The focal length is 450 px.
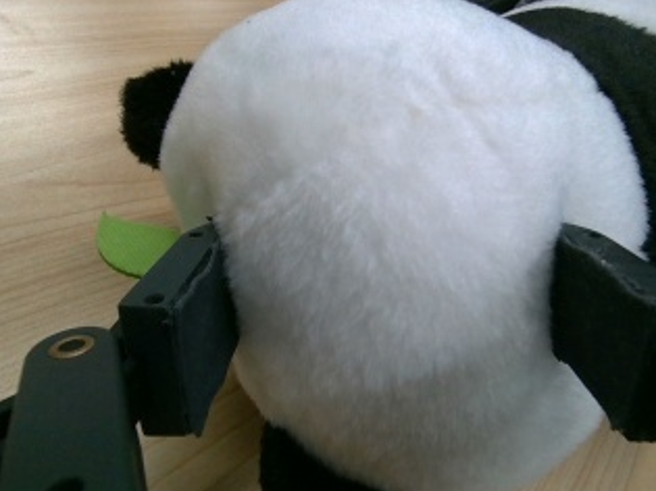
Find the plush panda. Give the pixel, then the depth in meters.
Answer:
(421,204), 0.086 meters

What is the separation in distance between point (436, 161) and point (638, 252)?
0.054 m

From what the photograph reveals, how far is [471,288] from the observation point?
0.082 metres

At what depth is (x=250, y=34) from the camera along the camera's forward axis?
0.314 feet

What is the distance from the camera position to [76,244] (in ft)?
0.490

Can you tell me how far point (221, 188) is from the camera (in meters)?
0.093

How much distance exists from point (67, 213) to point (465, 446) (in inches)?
5.63

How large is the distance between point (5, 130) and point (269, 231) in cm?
13.8

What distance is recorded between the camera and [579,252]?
80 millimetres

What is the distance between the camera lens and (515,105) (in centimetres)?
10.6

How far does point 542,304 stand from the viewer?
88 millimetres

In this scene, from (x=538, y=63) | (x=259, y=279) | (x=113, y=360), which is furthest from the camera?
(x=538, y=63)

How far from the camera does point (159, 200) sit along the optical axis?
0.172 metres

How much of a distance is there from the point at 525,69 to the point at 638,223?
0.148 feet

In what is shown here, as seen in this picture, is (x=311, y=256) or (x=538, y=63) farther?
(x=538, y=63)

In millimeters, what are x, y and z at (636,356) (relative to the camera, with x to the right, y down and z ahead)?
(47, 17, 67)

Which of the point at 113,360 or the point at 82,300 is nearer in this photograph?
the point at 113,360

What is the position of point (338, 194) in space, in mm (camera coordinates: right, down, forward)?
(2, -9, 83)
